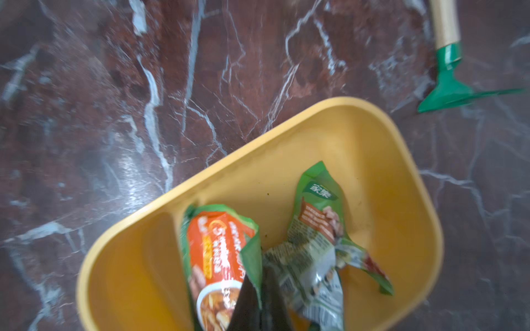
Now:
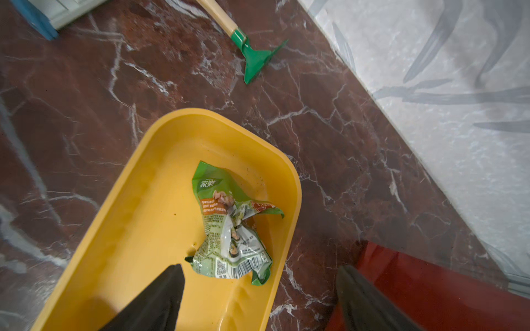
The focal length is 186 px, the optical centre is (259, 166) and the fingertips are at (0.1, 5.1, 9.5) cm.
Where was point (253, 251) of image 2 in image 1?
[332, 304]
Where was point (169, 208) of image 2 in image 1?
[266, 183]
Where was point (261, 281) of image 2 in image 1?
out of view
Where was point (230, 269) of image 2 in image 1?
[298, 302]
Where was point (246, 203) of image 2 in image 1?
[359, 249]
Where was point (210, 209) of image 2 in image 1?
[314, 222]
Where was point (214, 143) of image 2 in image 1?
[348, 152]
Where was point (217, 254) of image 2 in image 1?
[291, 272]
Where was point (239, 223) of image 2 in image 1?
[341, 265]
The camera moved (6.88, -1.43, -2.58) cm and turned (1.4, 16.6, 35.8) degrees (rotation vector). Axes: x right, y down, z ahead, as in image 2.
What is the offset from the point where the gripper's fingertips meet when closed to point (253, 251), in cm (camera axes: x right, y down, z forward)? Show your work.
Match in image 1: (332, 304)
Lens distortion: small
With the camera's turn undone = (332, 304) rotated by (-1.4, -16.6, -35.8) degrees = (338, 247)
Shift in x = 338 - 253 = 85 px
Pixels from centre = 338 - 259 = 79 px
Depth = (focal length × move right - pixels from centre × move ahead) / shift = (186 × 6.88 - 79 × (-2.58)) / 85 = (1279.68 - (-203.82)) / 85 = 1483.5 / 85 = 17.5 cm
Right of the camera ≈ -0.5 cm
Down from the camera ≈ 7.4 cm
Offset = (right, down, depth) - fingertips = (-0.5, 7.4, 17.5) - (0.1, 5.1, 9.5) = (-0.6, 2.3, 8.0) cm
Between the fingers? no
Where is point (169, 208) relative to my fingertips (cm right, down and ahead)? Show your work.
Match in image 1: (266, 183)
Lens distortion: small
With the camera's turn undone = (266, 183) rotated by (-1.4, -16.6, -35.8) degrees = (225, 197)
Shift in x = 225 - 169 = 56 px
Pixels from centre = 225 - 259 = -34 px
Depth = (focal length × move right - pixels from centre × move ahead) / shift = (186 × 6.88 - (-34) × (-2.58)) / 56 = (1279.68 - 87.72) / 56 = 1191.96 / 56 = 21.3 cm
Right of the camera ≈ -10.3 cm
Down from the camera ≈ 4.4 cm
Offset = (right, down, depth) - fingertips = (-10.3, 4.4, 21.3) - (0.1, 5.1, 9.5) = (-10.4, -0.7, 11.8) cm
Between the fingers? no
